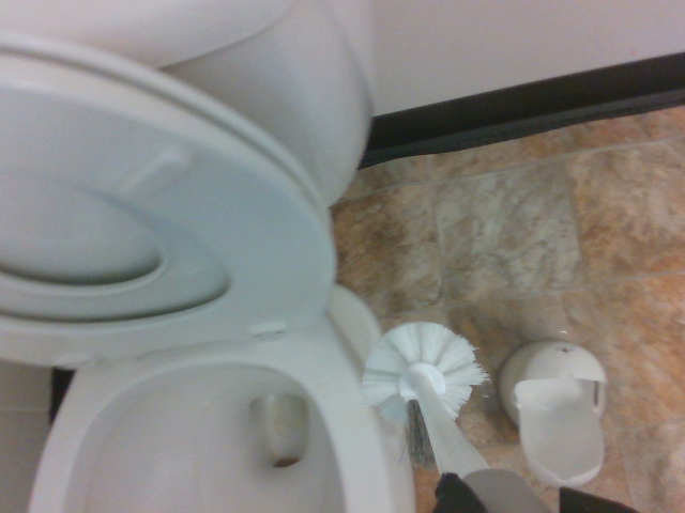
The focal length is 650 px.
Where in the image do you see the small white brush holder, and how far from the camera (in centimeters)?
(557, 410), 76.5 centimeters

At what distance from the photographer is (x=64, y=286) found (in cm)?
49.7

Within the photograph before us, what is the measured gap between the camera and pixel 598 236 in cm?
90.8

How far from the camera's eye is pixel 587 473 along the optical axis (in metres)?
0.703

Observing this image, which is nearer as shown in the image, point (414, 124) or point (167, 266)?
point (167, 266)

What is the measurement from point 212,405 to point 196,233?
1.368 feet

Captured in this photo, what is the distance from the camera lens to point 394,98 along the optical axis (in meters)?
0.935

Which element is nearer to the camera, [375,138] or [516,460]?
[516,460]

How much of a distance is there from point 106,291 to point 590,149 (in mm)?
715

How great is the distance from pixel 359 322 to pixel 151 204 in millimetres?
599

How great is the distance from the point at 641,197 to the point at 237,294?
2.148 feet

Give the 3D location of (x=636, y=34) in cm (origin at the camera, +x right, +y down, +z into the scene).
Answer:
(38.6, -28.5, 86.9)

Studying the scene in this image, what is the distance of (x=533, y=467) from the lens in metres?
0.725

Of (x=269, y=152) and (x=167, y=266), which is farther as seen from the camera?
(x=167, y=266)

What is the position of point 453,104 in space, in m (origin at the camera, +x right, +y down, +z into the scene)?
(0.161, -0.216, 0.966)

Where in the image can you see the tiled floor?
[503,246]

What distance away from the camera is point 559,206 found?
3.053 ft

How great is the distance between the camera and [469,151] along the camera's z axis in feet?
3.221

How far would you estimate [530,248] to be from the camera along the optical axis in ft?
3.039
